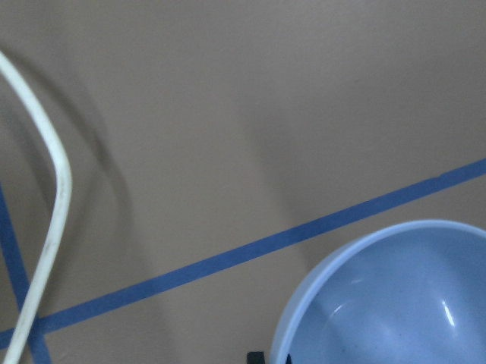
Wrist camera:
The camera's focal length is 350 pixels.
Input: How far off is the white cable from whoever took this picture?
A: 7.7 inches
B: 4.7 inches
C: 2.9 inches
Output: A
